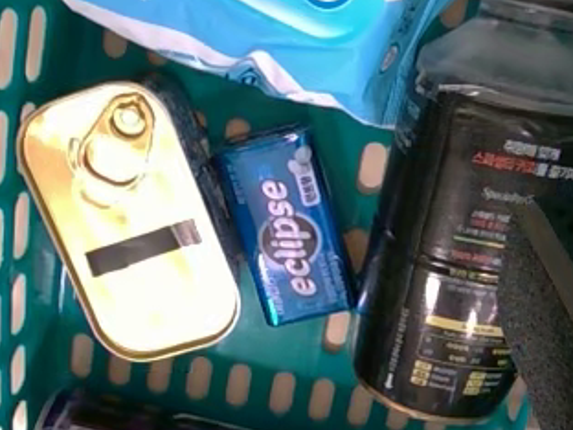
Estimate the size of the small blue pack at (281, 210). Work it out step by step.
Real size: about 7.7 cm
Opposite edges: (260, 134), (312, 316)
Size in the image = sqrt((312 - 260)^2 + (316 - 134)^2) = 189 px
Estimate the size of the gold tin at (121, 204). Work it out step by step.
Real size: about 9.9 cm
Opposite edges: (78, 94), (179, 352)
Size in the image = sqrt((179 - 78)^2 + (352 - 94)^2) = 277 px
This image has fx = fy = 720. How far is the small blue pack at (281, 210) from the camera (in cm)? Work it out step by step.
Depth = focal length * real size / size in the image = 720 * 7.7 / 189 = 29.3 cm
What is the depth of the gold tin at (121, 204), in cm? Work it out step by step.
Depth = focal length * real size / size in the image = 720 * 9.9 / 277 = 25.7 cm
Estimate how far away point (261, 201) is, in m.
0.27
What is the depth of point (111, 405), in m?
0.30
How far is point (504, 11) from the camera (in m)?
0.23
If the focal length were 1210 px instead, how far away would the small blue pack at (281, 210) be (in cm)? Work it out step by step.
Depth = focal length * real size / size in the image = 1210 * 7.7 / 189 = 49.3 cm
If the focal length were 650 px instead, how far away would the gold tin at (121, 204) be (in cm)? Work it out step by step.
Depth = focal length * real size / size in the image = 650 * 9.9 / 277 = 23.2 cm
